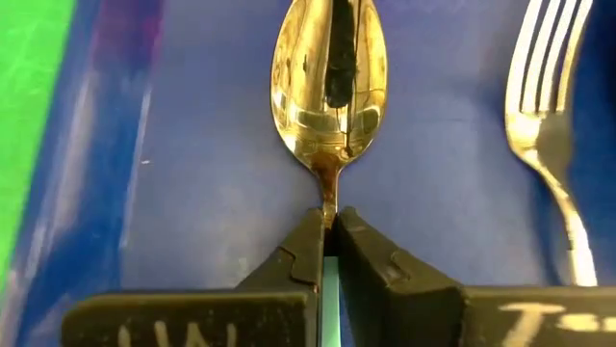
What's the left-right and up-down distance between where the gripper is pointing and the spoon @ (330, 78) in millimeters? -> 2 mm to the left / 49 mm up.
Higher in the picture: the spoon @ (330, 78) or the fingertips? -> The spoon @ (330, 78).
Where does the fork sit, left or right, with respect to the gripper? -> Right.
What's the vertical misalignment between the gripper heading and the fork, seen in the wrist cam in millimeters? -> 38 mm up.
